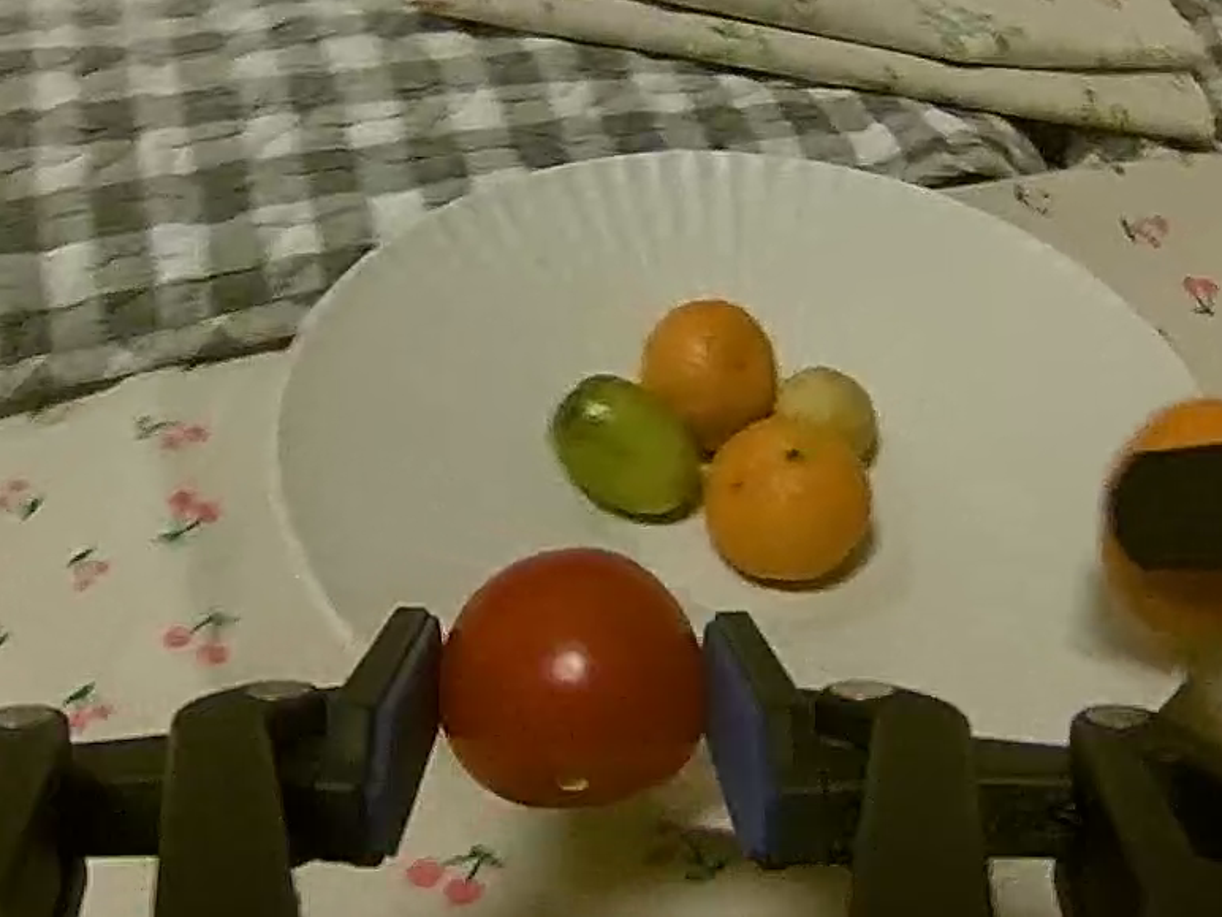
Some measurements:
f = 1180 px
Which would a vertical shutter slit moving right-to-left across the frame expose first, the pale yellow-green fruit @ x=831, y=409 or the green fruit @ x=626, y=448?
the pale yellow-green fruit
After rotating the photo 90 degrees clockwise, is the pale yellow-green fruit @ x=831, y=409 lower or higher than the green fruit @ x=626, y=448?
lower
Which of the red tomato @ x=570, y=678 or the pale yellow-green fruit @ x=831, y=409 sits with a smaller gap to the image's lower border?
the red tomato
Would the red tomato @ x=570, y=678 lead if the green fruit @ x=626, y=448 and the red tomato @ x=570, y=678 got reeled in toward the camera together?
yes
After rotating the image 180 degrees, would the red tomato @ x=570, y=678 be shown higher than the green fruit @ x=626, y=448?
yes
